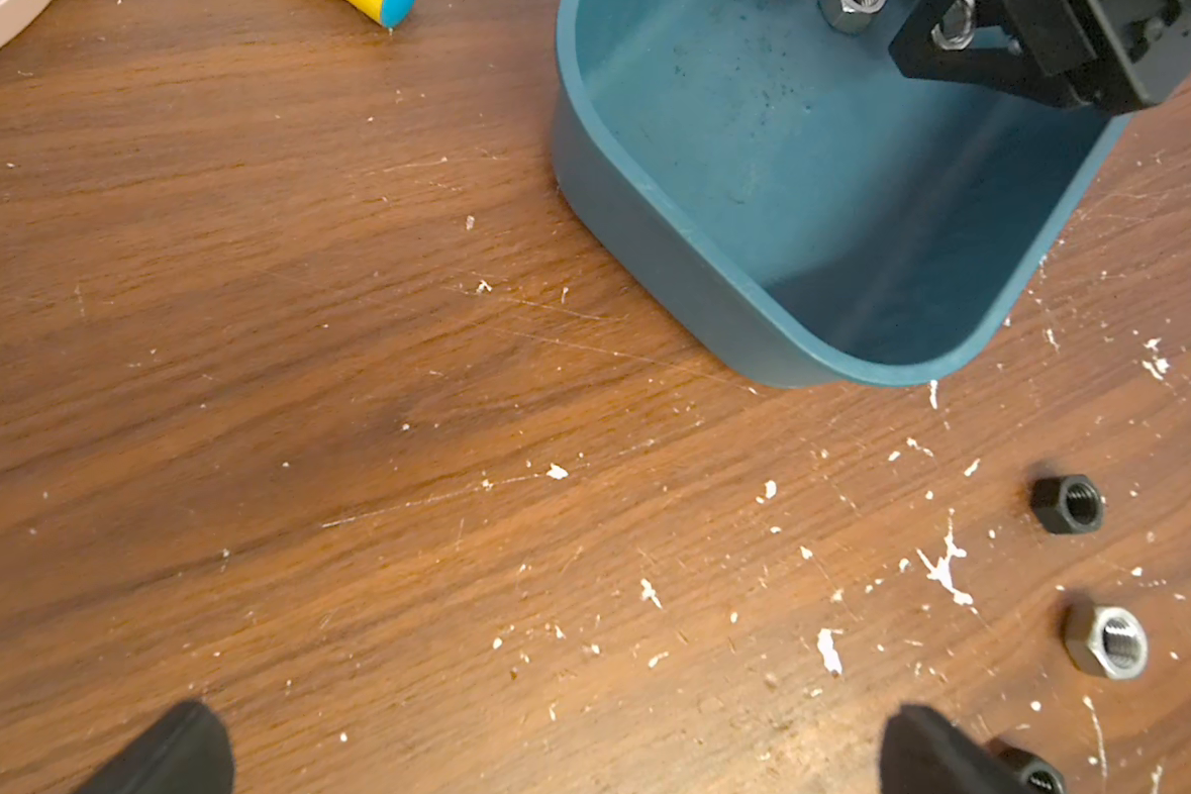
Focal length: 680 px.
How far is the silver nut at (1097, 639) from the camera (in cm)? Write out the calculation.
Actual span ≈ 3.0 cm
Opposite edges: (1063, 633), (1148, 649)
Span in pixels = √((1148 − 1063)² + (649 − 633)²) = 86 px
Distance from the camera = focal length × actual span / span in pixels = 680 × 3.0 / 86 = 23.7 cm
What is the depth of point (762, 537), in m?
0.246
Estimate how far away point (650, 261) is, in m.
0.228
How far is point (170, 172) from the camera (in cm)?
23.2
